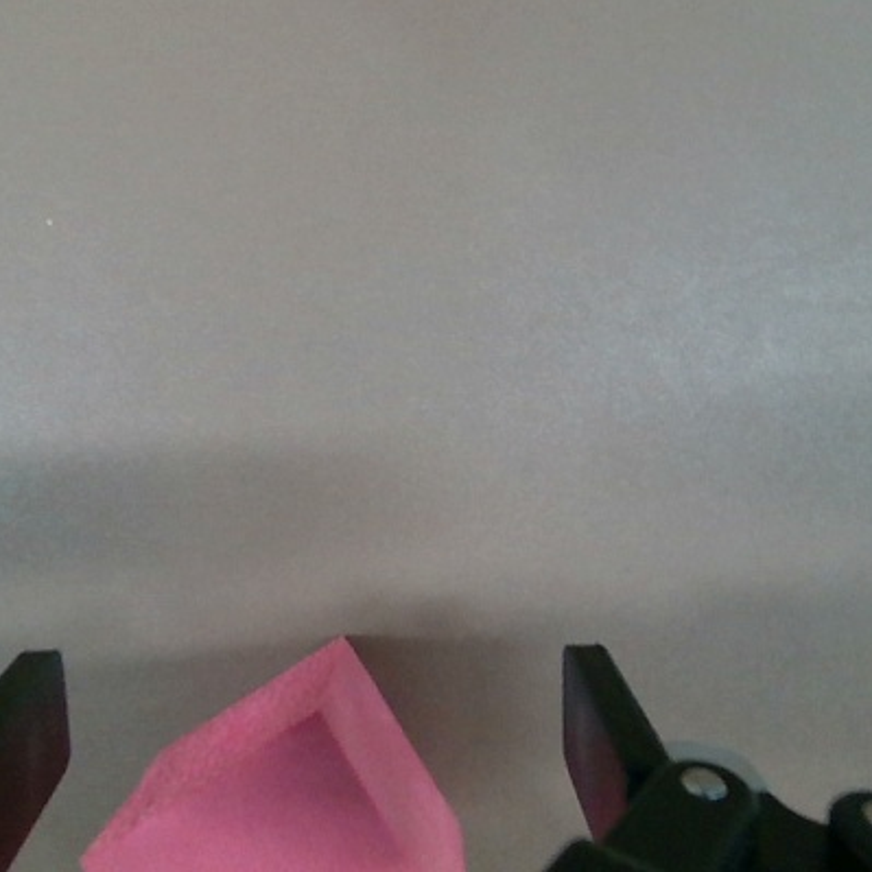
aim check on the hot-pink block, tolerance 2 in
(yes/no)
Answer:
Yes.
